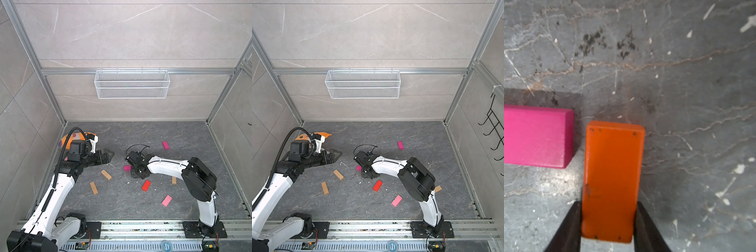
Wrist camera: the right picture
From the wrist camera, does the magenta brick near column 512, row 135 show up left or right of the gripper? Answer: left
